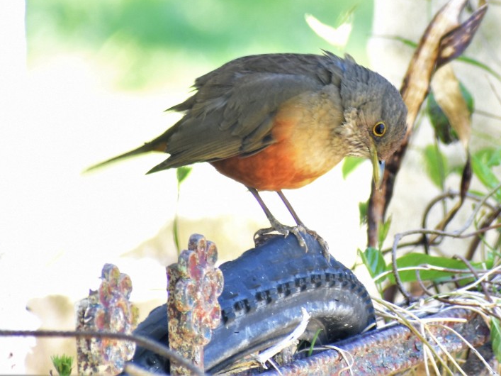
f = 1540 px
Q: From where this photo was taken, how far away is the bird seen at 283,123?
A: About 94.4 cm
